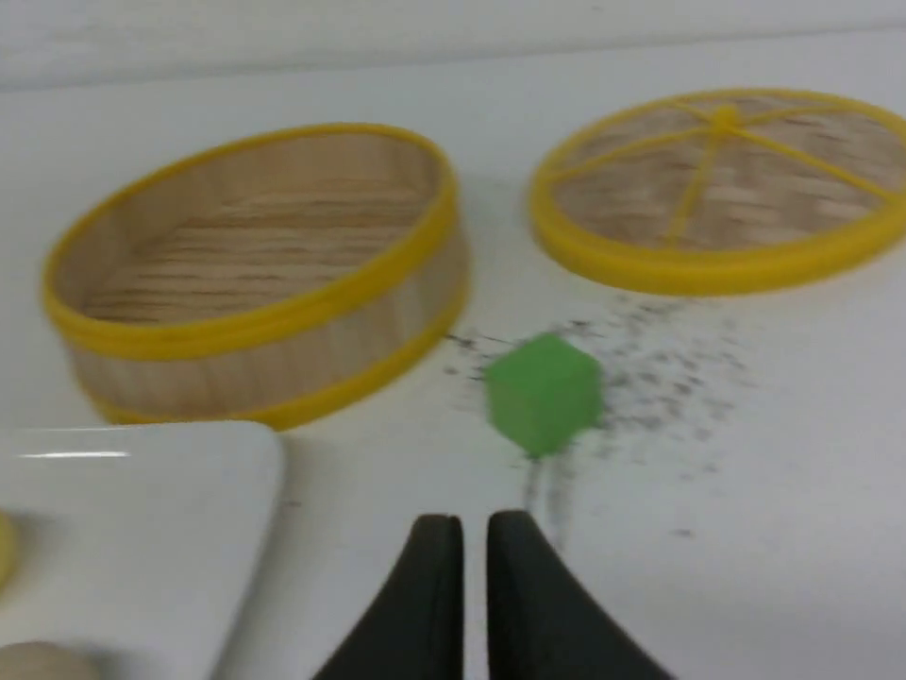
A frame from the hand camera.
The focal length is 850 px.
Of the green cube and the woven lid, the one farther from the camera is the woven lid.
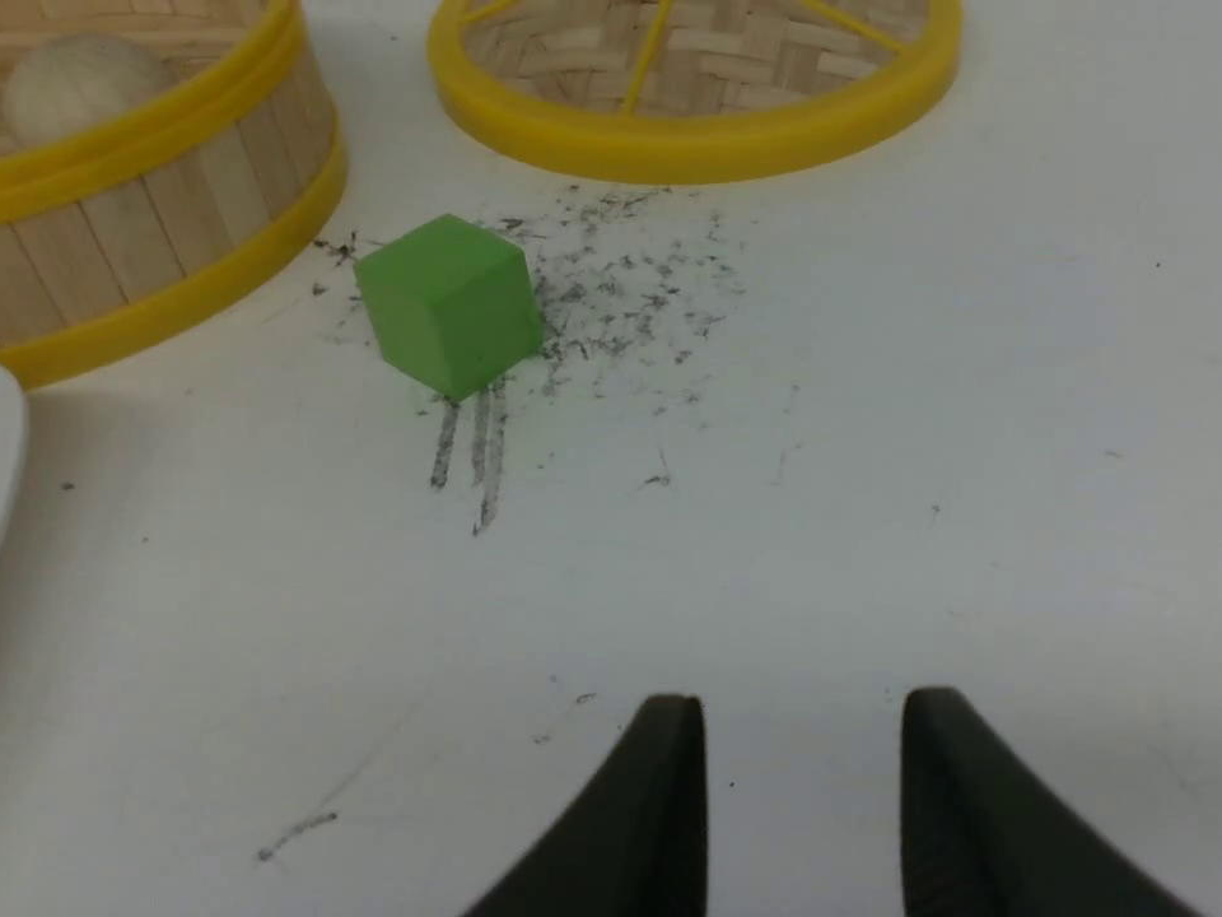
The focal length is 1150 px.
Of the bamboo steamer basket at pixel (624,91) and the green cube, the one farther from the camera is the bamboo steamer basket.
